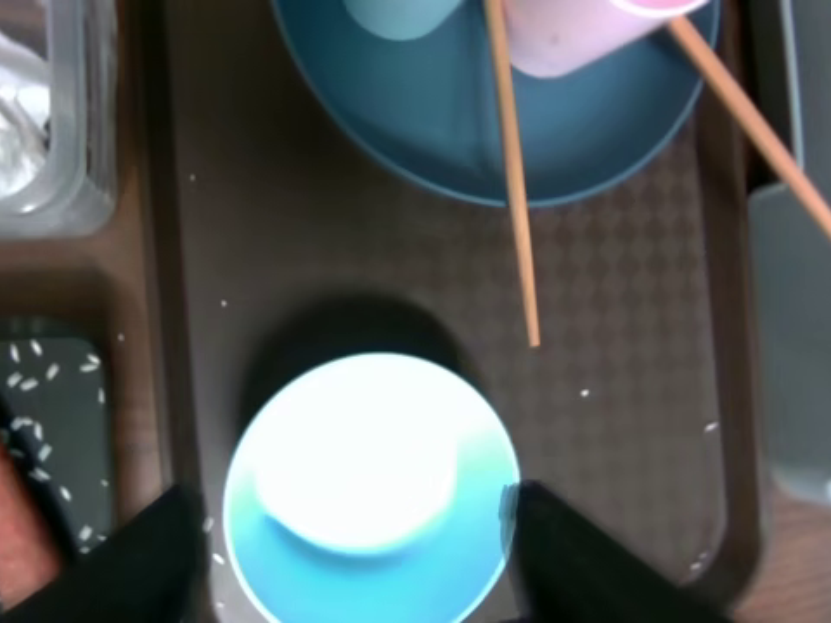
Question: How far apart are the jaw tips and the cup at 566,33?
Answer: about 216 millimetres

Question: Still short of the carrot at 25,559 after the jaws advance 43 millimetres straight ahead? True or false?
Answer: true

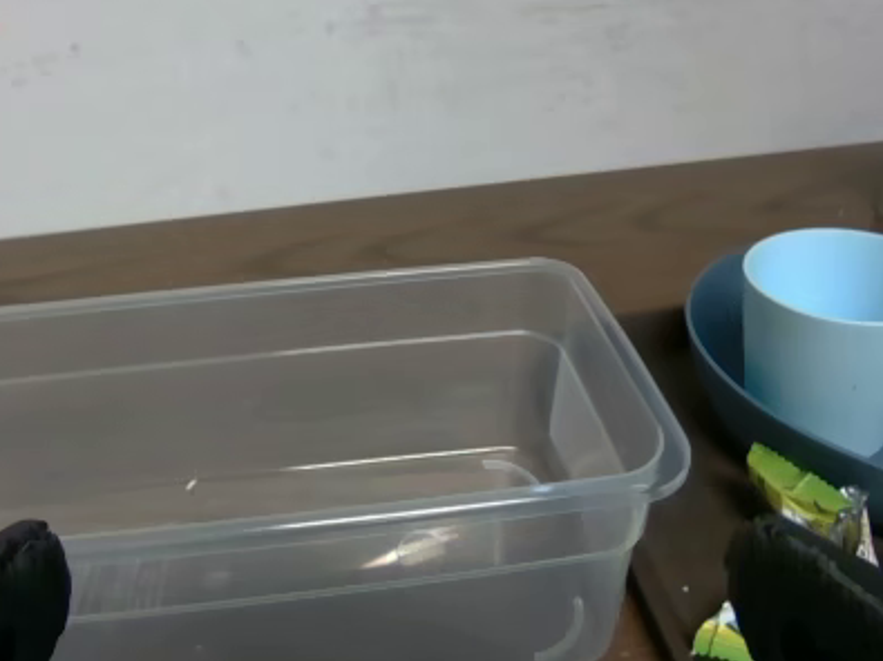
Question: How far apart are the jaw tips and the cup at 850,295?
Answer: about 309 millimetres

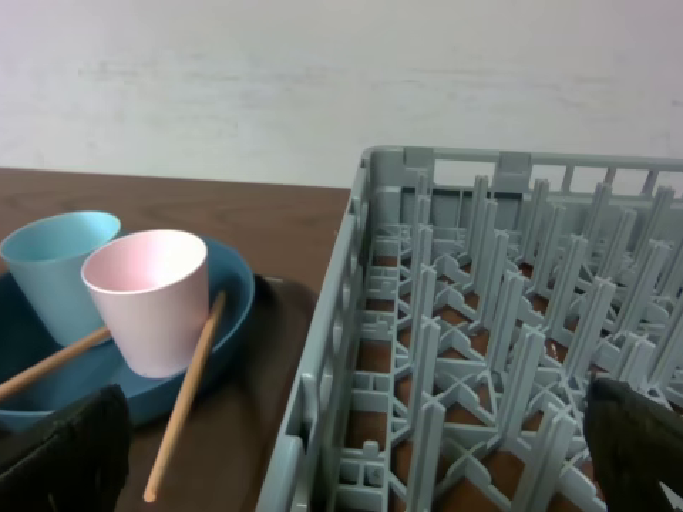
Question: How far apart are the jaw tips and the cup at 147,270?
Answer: about 274 millimetres

